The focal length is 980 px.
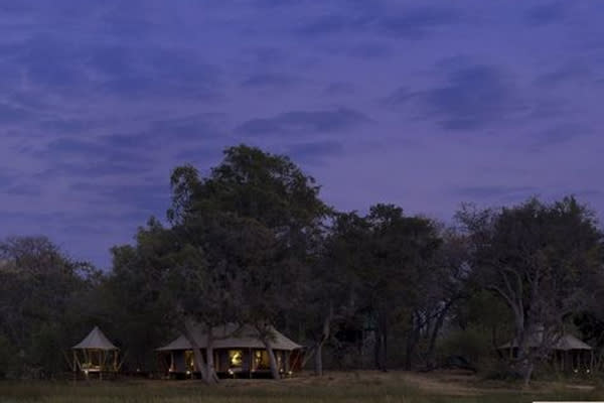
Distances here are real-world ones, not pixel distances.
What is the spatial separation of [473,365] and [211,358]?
18.7 metres

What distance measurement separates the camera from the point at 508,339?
2798 inches

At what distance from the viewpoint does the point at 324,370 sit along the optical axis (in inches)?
2707

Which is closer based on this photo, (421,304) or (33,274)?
(421,304)

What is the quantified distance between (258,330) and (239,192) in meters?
8.93

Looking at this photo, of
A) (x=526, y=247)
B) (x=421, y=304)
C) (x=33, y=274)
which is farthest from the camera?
(x=33, y=274)

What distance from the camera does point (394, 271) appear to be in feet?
205

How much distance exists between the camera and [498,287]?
5666cm

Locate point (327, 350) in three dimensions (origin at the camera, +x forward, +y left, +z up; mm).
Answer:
(73438, -1929, -11159)

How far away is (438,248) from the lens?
203 feet

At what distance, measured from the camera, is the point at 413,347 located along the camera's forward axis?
67.5 m

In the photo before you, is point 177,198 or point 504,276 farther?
point 177,198

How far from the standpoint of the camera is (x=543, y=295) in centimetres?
5459

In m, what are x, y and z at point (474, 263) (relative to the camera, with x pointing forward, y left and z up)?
(56.22, -9.93, -3.56)

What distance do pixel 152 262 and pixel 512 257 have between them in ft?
67.2

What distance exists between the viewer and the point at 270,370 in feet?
207

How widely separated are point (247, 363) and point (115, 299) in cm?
961

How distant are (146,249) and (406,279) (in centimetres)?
1669

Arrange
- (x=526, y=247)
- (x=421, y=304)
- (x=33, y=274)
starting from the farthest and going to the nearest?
(x=33, y=274), (x=421, y=304), (x=526, y=247)

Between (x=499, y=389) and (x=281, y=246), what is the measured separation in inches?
627

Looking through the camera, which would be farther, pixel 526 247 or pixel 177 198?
pixel 177 198

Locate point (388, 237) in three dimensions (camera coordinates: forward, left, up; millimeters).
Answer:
(62844, -5535, -2298)

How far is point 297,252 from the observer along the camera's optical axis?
59.7 metres
